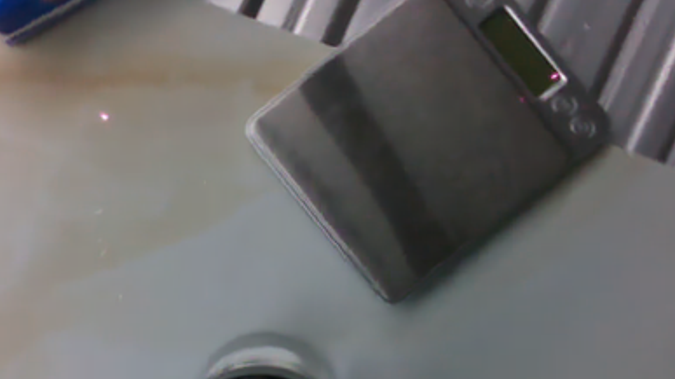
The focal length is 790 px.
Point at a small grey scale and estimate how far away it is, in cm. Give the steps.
Location: (429, 130)
Opposite edges: (318, 220), (543, 38)
Size in pixels = sqrt((543 - 318)^2 + (220 - 38)^2) = 289 px
Real size ≈ 12.5 cm
Distance from the camera = focal length * real size / size in pixels = 790 * 12.5 / 289 = 34.2 cm
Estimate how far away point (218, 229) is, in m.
0.355
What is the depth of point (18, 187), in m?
0.358
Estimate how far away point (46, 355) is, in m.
0.359
